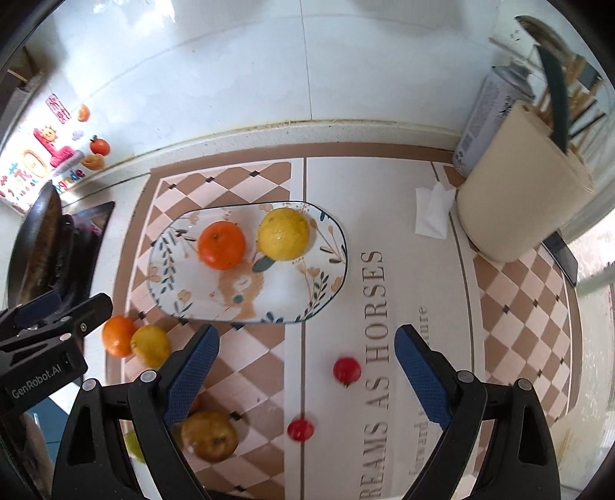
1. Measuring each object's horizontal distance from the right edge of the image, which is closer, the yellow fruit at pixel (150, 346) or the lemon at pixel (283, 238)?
the lemon
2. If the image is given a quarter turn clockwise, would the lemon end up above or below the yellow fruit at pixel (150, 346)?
below
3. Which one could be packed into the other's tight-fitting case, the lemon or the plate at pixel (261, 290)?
the lemon
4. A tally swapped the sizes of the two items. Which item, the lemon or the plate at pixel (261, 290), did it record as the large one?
the lemon
